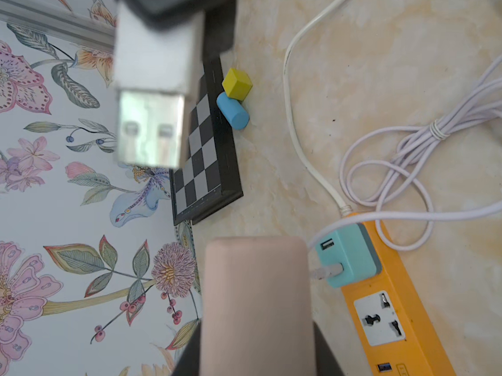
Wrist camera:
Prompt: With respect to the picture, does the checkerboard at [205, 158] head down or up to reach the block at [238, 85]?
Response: up

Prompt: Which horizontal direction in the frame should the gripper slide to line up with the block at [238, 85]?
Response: left

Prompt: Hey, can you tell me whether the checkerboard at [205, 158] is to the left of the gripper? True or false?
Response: true

